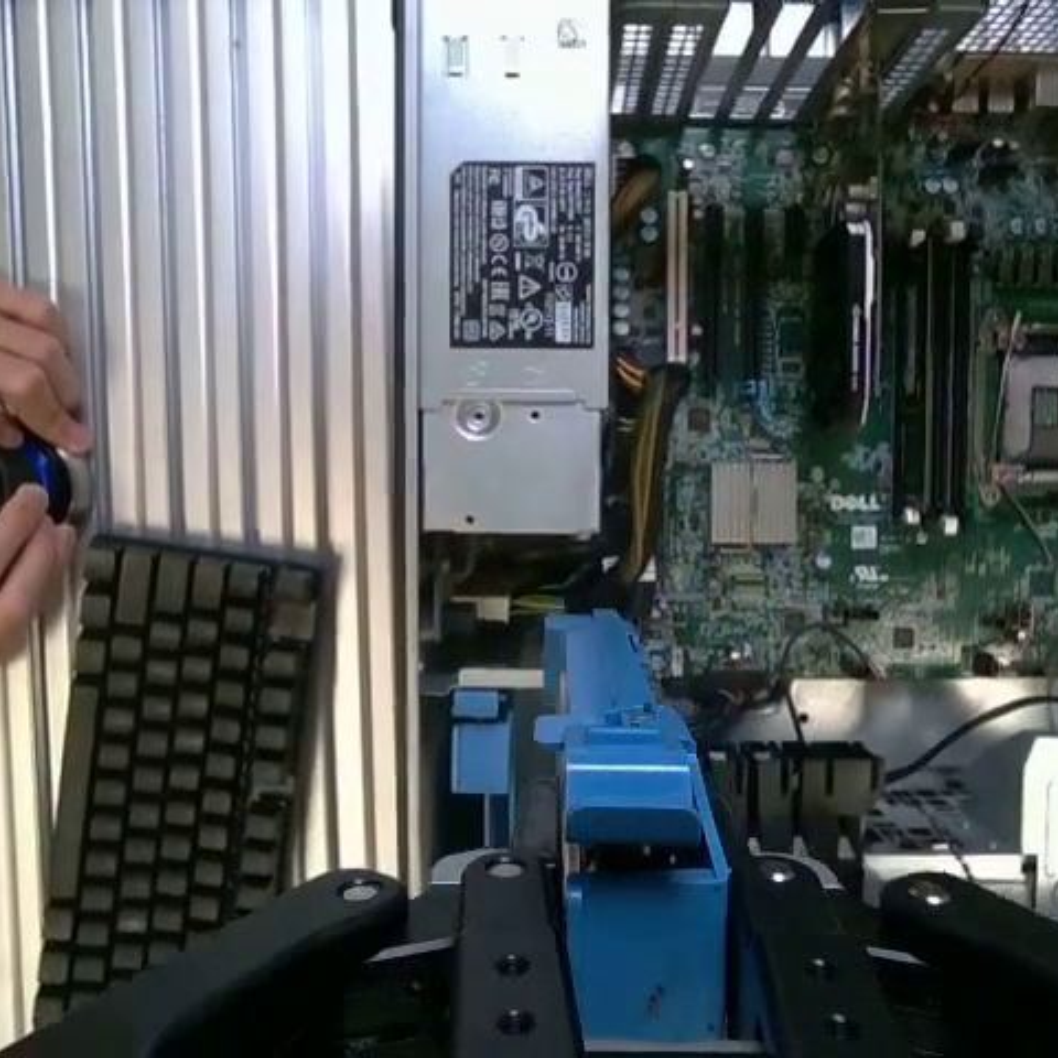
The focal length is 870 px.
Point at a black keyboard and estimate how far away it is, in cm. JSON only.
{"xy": [195, 649], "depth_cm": 45.0}
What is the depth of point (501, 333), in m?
0.30
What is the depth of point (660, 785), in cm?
12.5
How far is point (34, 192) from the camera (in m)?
0.47
